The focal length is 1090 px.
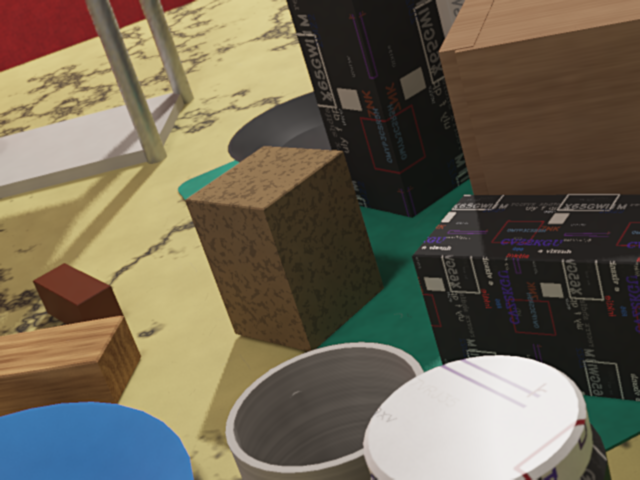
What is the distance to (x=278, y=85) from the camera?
3.609 ft

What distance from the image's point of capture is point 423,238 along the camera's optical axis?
712 millimetres

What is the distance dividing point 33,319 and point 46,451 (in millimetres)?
201

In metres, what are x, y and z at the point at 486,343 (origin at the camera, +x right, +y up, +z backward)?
(0.082, -0.051, -0.535)

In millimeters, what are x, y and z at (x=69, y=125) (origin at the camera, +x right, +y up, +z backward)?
(-263, 120, -1142)

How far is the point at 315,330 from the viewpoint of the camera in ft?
2.051

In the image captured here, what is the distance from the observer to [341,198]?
0.630 meters

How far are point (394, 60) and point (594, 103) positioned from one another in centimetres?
20.4

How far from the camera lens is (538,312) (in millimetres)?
508

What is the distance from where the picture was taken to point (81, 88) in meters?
1.314

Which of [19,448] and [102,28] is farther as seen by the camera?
[102,28]

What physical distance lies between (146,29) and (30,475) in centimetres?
100.4

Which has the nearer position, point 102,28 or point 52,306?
point 52,306

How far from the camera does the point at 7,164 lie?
1082mm

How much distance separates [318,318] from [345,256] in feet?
0.133

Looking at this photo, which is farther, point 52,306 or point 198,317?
point 52,306

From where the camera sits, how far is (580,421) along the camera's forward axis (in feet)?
1.025
